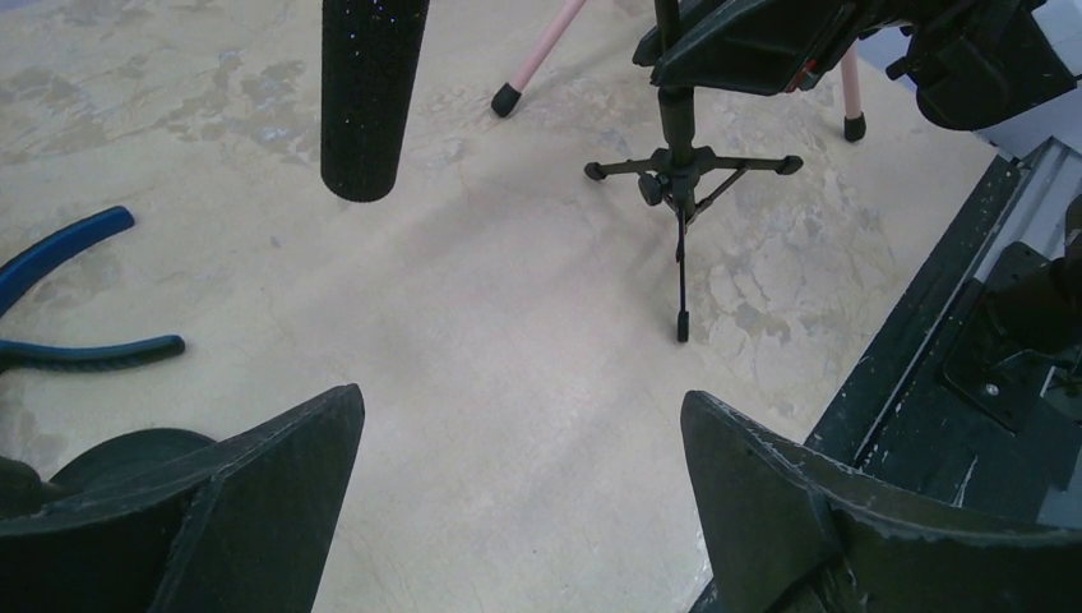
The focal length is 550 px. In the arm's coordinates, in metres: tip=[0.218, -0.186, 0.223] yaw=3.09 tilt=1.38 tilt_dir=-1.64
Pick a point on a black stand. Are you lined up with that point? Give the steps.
Black stand: pixel (678, 165)
Going straight down, the gripper lands at: (485, 531)
Gap right in the picture ≈ 0.100 m
Gap up in the picture ≈ 0.196 m
Picture right, in the arm's axes = (cos(yaw), sin(yaw)) = (cos(3.09), sin(3.09)) = (-0.999, 0.052)
Picture up, in the arm's axes = (-sin(yaw), cos(yaw)) = (-0.052, -0.999)
Move = gap right · picture right + gap up · picture up = 0.100 · (-0.999, 0.052) + 0.196 · (-0.052, -0.999) = (-0.110, -0.191) m
Target = tip + move = (0.218, -0.186) + (-0.110, -0.191) = (0.108, -0.377) m
Distance to move = √((-0.110)² + (-0.191)²) = 0.220 m
Lined up (within 0.02 m)? 0.220 ≥ 0.02, so no
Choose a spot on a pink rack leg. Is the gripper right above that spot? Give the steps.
Pink rack leg: pixel (505, 98)
Going straight down, the gripper lands at: (485, 531)
Gap right in the picture ≈ -0.007 m, after correcting for the viewing angle (in raw pixels, the point is right of the landing spot)
Gap up in the picture ≈ 0.347 m
Picture right, in the arm's axes = (cos(yaw), sin(yaw)) = (cos(3.09), sin(3.09)) = (-0.999, 0.052)
Picture up, in the arm's axes = (-sin(yaw), cos(yaw)) = (-0.052, -0.999)
Move = gap right · picture right + gap up · picture up = -0.007 · (-0.999, 0.052) + 0.347 · (-0.052, -0.999) = (-0.011, -0.347) m
Target = tip + move = (0.218, -0.186) + (-0.011, -0.347) = (0.207, -0.533) m
Distance to move = √((-0.011)² + (-0.347)²) = 0.347 m
Lined up (within 0.02 m)? 0.347 ≥ 0.02, so no
